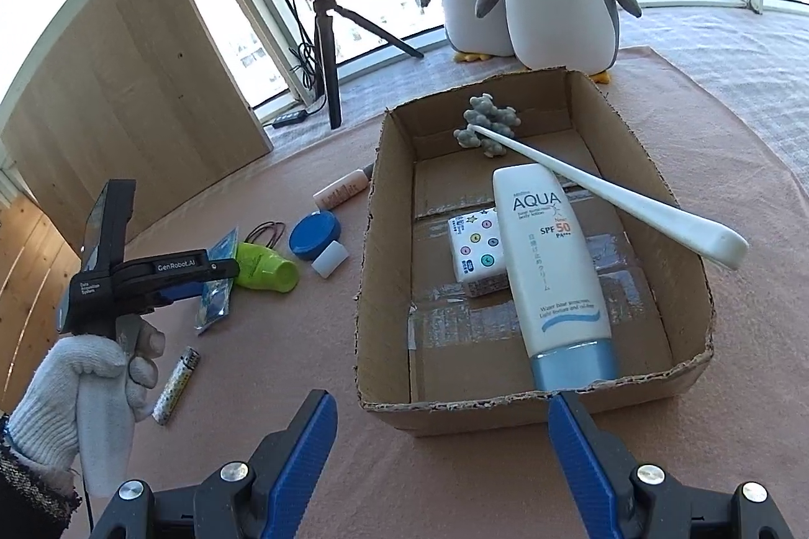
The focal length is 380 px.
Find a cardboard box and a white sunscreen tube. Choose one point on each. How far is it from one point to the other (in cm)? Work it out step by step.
Cardboard box: pixel (440, 359), depth ~ 22.9 cm
White sunscreen tube: pixel (554, 281), depth ~ 18.6 cm
Offset across the image ~ 7.3 cm
Depth offset = 22.9 - 18.6 = 4.3 cm
Straight-line distance = sqrt(offset across the image**2 + depth offset**2) = sqrt(7.3**2 + 4.3**2) = 8.5 cm
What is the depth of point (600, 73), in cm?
34.3
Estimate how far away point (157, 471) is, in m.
0.256
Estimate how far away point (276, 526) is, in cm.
6.3
